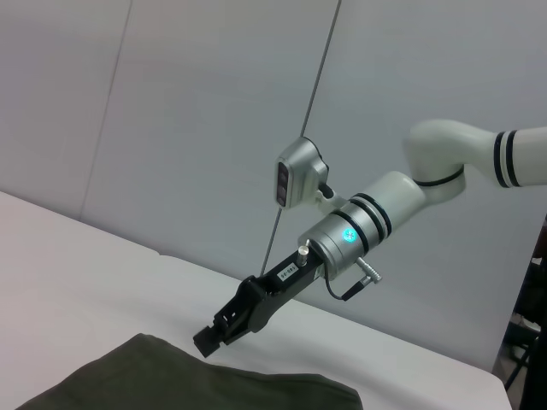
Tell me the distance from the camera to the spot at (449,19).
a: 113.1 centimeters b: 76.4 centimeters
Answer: b
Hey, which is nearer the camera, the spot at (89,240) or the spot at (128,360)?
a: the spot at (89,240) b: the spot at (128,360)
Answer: b
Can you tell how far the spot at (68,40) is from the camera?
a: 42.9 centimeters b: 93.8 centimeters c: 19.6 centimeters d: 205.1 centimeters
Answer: b
